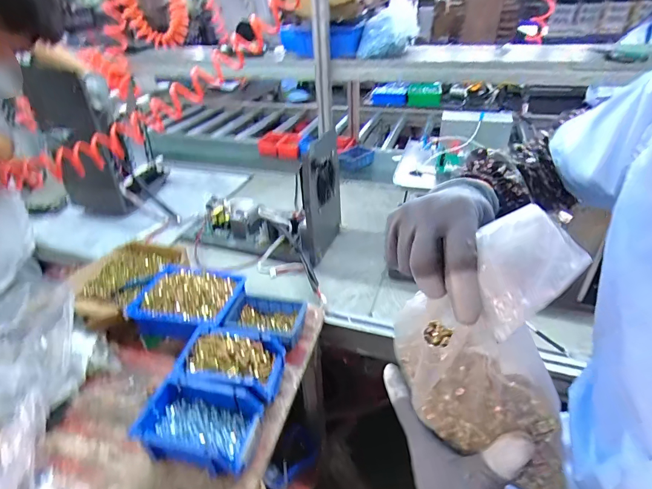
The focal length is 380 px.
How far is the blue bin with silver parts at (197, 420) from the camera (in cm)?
55.5
